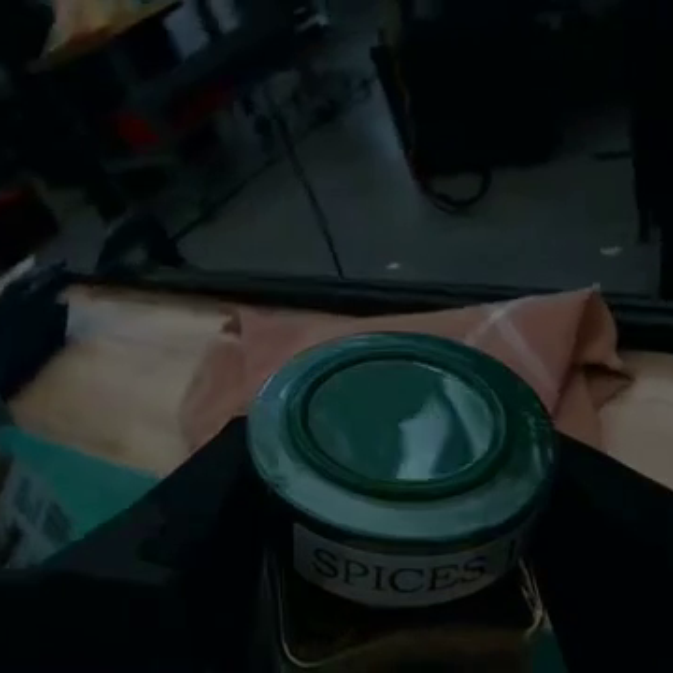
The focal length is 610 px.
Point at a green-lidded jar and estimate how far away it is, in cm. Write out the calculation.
Location: (402, 432)
Opposite edges: (257, 470), (552, 470)
Apparent span = 552 - 257 = 295 px
Real span ≈ 3.9 cm
Distance from the camera = focal length · real span / apparent span = 610 · 3.9 / 295 = 8.1 cm
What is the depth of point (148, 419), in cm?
43.5
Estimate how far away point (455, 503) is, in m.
0.076
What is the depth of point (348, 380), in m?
0.094
